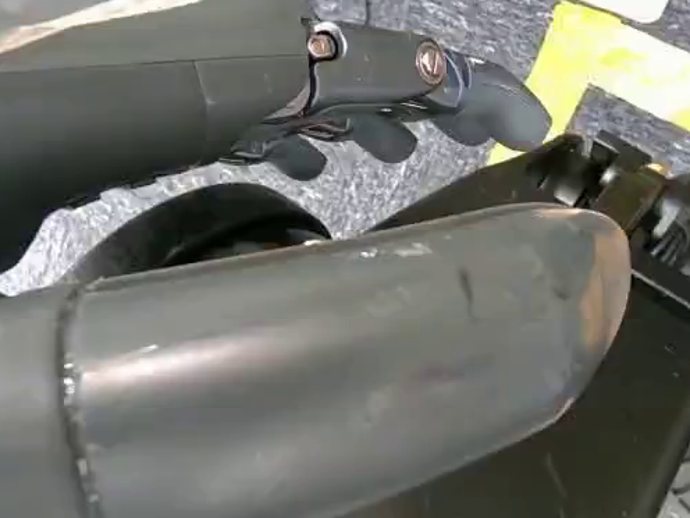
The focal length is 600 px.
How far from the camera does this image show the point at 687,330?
15.7 cm

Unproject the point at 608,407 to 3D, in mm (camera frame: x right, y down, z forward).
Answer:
(60, 34, 130)

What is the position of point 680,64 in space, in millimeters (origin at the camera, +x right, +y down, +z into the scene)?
(326, -189, 553)

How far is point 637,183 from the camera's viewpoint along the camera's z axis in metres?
0.196

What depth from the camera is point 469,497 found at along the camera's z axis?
10.8cm

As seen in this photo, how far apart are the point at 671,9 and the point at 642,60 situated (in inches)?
2.08

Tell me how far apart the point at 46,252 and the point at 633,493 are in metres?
1.003

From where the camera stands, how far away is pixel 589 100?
597 mm

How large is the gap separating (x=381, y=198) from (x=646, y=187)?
1.756ft

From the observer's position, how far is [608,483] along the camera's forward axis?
0.377ft

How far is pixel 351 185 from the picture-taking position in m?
0.745

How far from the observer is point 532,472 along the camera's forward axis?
114 mm

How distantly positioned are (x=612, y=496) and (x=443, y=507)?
3.6 cm

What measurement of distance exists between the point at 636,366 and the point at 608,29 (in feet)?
1.796

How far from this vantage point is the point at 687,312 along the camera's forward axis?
16.1cm

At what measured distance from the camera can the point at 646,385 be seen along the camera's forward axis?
5.43 inches

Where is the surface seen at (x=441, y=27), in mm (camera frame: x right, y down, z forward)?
(110, -261, 670)
